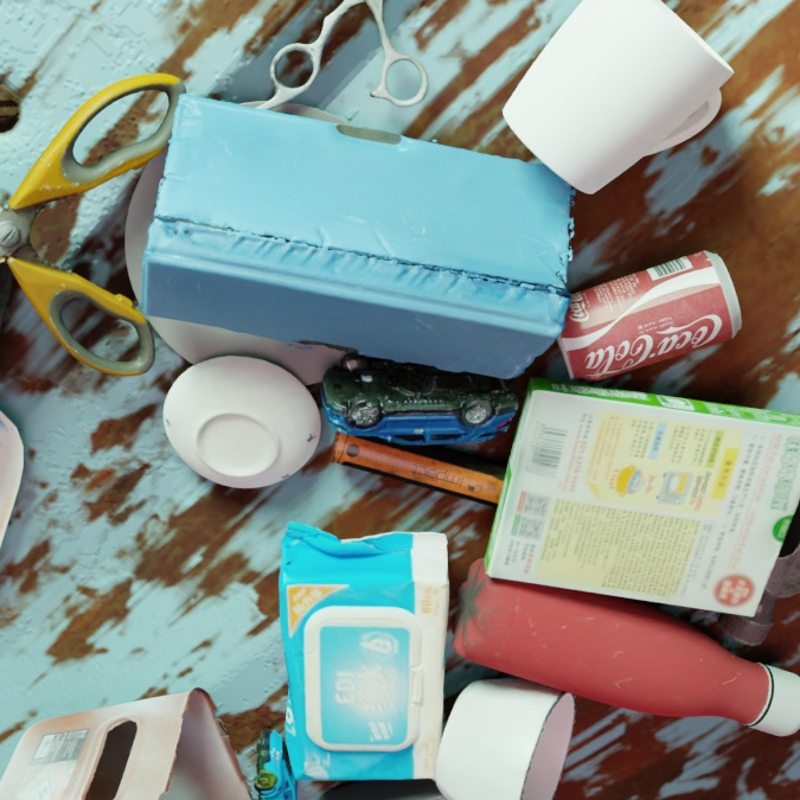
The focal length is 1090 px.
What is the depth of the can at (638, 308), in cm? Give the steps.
Opposite edges: (557, 345), (734, 289)
Actual span ≈ 10.8 cm
Span in pixels = √((734 − 557)² + (345 − 289)²) = 186 px
Distance = focal length × actual span ÷ span in pixels = 1090 × 10.8 ÷ 186 = 63.3 cm
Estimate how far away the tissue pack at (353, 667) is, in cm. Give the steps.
Opposite edges: (363, 537), (363, 780)
Actual span ≈ 17.0 cm
Span in pixels = 780 − 537 = 243 px
Distance = focal length × actual span ÷ span in pixels = 1090 × 17.0 ÷ 243 = 76.3 cm
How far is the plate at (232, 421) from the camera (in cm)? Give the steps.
Opposite edges: (162, 421), (321, 421)
Actual span ≈ 10.3 cm
Span in pixels = 321 − 162 = 159 px
Distance = focal length × actual span ÷ span in pixels = 1090 × 10.3 ÷ 159 = 70.6 cm
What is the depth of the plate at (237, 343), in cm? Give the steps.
Opposite edges: (308, 105), (308, 386)
Actual span ≈ 17.1 cm
Span in pixels = 386 − 105 = 281 px
Distance = focal length × actual span ÷ span in pixels = 1090 × 17.1 ÷ 281 = 66.3 cm
